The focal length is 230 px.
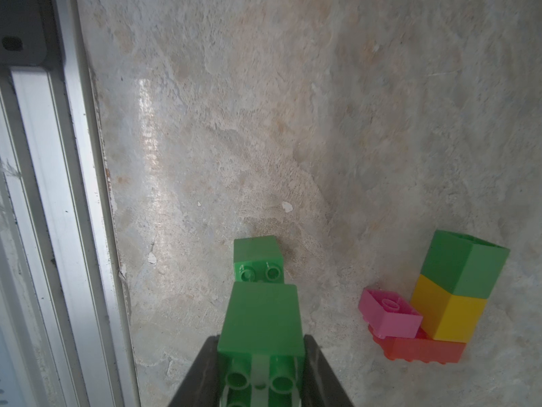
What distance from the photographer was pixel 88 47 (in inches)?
5.56

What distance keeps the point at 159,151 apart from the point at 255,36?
0.097 m

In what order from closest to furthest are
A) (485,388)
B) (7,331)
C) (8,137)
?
(8,137), (7,331), (485,388)

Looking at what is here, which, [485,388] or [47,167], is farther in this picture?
[485,388]

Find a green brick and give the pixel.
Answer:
(261,317)

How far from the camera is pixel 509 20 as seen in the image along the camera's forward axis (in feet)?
0.593

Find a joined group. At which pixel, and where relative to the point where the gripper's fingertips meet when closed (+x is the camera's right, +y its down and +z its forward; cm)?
(445, 309), offset (13.8, 2.1, 8.6)

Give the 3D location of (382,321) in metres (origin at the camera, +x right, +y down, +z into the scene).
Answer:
(0.084, 0.084, 0.175)

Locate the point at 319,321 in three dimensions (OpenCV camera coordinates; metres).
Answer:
(0.043, 0.100, 0.205)

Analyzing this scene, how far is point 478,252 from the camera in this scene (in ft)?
0.564

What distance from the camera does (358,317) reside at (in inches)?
8.24

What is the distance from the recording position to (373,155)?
183 mm

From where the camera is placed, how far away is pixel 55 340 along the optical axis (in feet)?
0.559

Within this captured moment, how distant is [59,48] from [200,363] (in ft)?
0.615

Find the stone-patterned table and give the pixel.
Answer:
[224,123]

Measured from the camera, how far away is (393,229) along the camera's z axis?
19.7cm

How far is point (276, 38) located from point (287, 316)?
0.159 metres

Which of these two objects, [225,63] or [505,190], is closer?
[225,63]

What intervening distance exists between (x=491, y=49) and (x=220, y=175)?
218 millimetres

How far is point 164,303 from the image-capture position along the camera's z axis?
180mm
